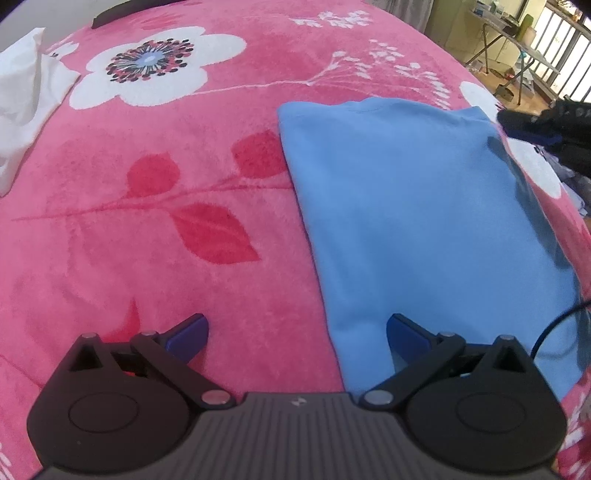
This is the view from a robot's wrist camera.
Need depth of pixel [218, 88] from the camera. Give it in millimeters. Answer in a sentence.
The depth of pixel [218, 88] is 226 millimeters.
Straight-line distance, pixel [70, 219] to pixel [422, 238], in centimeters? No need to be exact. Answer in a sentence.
Pixel [422, 238] lies at a distance from pixel [70, 219] of about 25 centimeters.
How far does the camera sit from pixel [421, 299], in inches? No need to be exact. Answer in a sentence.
The camera is separated from pixel [421, 299] by 6 inches.
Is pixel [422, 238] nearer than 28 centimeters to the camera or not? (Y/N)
Y
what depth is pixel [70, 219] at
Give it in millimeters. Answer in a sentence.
The z-distance from the camera to pixel [70, 219] is 158 millimeters.
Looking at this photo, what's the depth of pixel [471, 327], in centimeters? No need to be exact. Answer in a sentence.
Seen from the camera, pixel [471, 327] lies at a depth of 14 centimeters.
